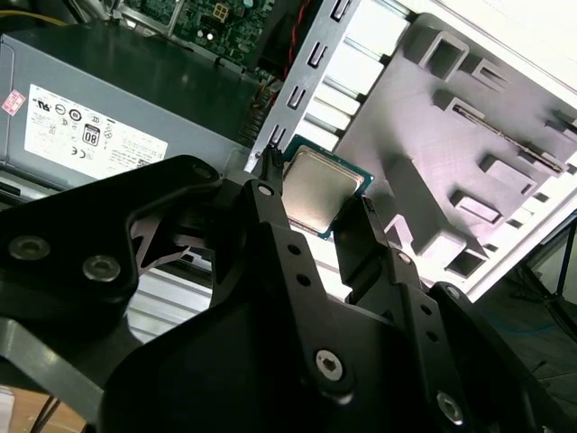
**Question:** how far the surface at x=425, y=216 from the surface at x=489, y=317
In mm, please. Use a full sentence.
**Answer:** The estimated distance from the surface at x=489, y=317 to the surface at x=425, y=216 is 1664mm.

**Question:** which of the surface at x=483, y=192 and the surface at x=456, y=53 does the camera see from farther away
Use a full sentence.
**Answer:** Between the surface at x=483, y=192 and the surface at x=456, y=53, the object deeper in the scene is the surface at x=483, y=192.

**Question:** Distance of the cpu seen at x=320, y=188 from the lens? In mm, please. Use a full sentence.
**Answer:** The distance between the lens and the cpu seen at x=320, y=188 is 147mm.

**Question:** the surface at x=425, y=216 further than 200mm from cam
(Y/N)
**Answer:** Y

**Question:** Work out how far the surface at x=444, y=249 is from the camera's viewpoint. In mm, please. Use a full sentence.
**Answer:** The range from the camera to the surface at x=444, y=249 is 257mm.

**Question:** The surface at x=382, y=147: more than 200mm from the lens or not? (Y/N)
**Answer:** Y

